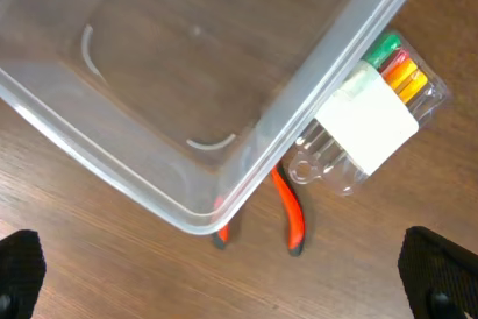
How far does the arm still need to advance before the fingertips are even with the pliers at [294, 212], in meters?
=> 0.159 m
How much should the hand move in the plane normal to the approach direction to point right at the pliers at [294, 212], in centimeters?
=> 5.4 cm right, then 12.4 cm down
